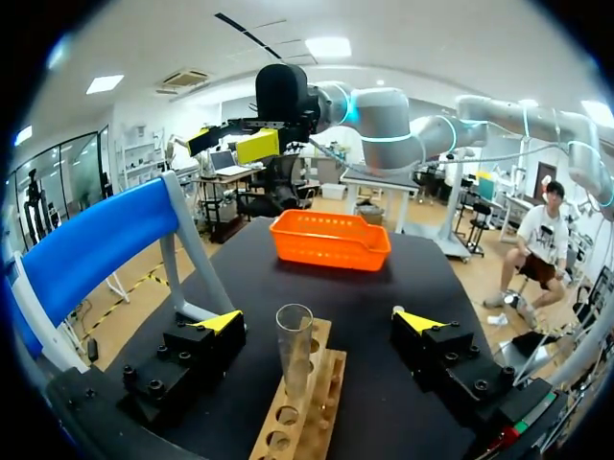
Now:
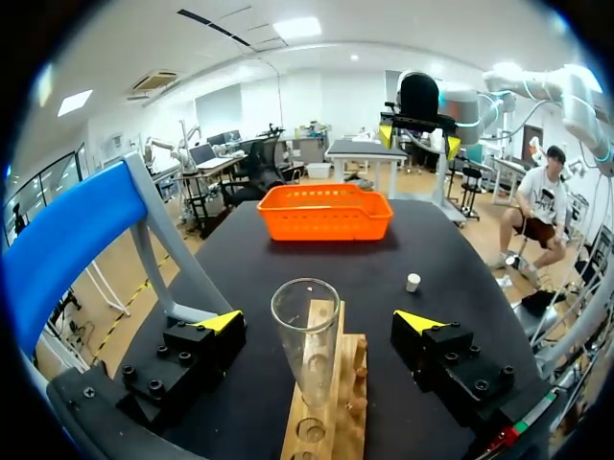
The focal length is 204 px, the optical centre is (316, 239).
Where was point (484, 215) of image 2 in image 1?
[490, 252]
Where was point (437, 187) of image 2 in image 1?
[447, 220]
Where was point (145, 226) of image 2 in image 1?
[172, 234]
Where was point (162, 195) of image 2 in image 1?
hidden
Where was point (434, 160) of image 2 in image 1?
[446, 193]
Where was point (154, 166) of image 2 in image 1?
[174, 163]
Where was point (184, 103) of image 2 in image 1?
[211, 104]
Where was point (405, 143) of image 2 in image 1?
[420, 173]
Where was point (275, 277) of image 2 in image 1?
[278, 292]
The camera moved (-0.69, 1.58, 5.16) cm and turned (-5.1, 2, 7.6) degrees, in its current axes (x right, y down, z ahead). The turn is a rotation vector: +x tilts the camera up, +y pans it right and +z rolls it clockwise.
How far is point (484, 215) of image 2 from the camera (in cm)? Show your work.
Same point in image 1: (490, 252)
Lens distortion: too large to triangulate
Depth by eye: about 217.4 cm
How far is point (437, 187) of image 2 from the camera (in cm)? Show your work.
Same point in image 1: (447, 220)
Lens distortion: too large to triangulate
Depth by eye: about 206.0 cm
